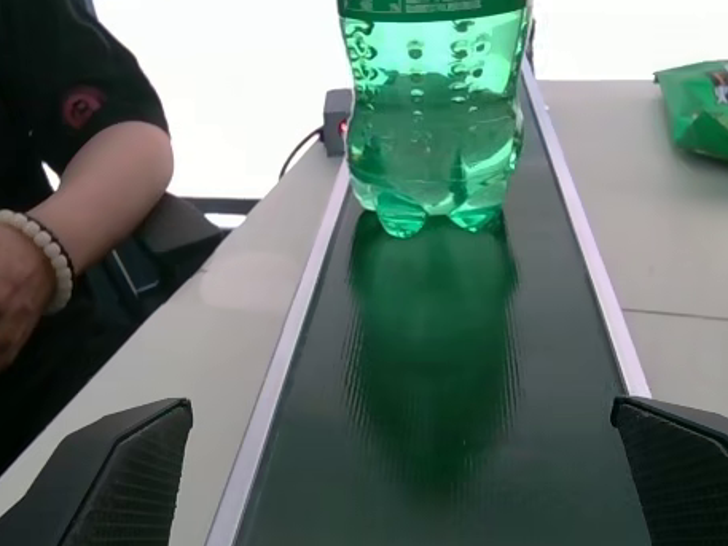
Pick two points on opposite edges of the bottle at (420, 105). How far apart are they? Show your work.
Physical size: about 5.9 cm
Endpoints: (354, 105), (516, 105)
Size in the image = 516 - 354 = 162 px
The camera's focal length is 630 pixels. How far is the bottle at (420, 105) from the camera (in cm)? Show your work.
Distance from the camera = focal length * physical size / size in the image = 630 * 5.9 / 162 = 22.9 cm
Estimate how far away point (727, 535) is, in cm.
7.3
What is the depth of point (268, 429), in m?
0.148
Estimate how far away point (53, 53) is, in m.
0.544
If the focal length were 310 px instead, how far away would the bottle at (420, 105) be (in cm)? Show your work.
Distance from the camera = focal length * physical size / size in the image = 310 * 5.9 / 162 = 11.3 cm
